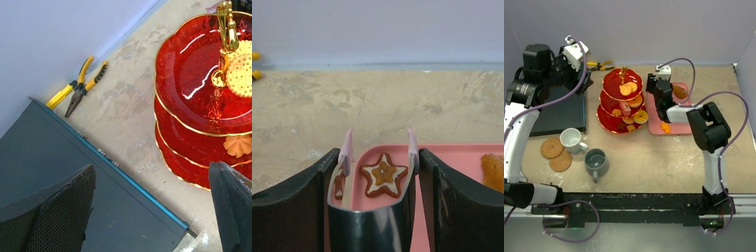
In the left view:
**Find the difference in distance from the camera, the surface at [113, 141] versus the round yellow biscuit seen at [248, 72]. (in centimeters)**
Roughly 30.5 cm.

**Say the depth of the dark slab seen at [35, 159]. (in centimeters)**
Roughly 56.1 cm.

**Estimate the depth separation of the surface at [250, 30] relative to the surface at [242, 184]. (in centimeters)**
Roughly 18.0 cm.

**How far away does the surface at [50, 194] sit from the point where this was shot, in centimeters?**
Roughly 10.0 cm.

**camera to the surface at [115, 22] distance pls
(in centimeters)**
Roughly 62.8 cm.

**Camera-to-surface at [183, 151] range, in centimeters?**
Roughly 35.0 cm.

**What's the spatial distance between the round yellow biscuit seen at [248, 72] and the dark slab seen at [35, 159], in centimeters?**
Roughly 46.1 cm.

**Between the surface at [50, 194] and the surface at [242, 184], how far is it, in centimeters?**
Roughly 7.6 cm.

